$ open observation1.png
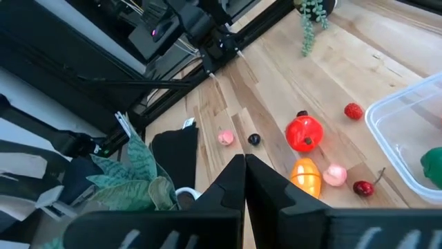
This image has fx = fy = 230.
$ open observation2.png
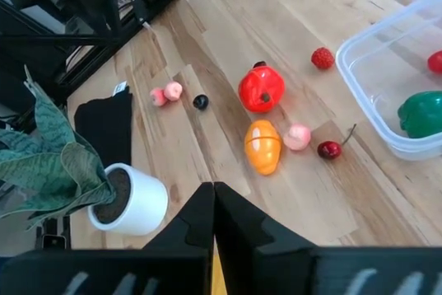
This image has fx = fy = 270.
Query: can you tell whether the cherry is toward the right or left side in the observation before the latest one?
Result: right
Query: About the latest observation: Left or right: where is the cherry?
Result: right
